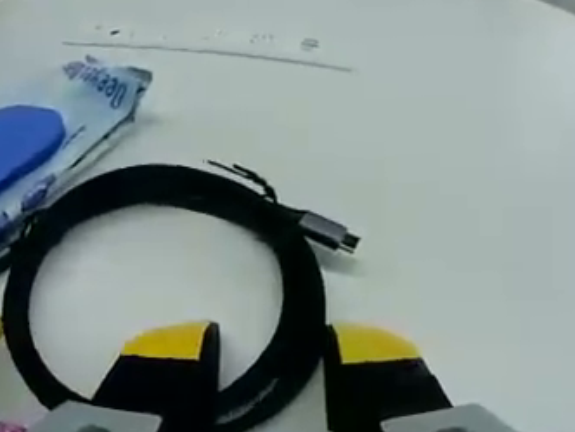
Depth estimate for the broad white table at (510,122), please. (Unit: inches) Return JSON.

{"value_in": 9.0}

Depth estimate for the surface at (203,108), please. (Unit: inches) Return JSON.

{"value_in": 8.6}

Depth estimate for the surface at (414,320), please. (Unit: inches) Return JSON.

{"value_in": 5.3}

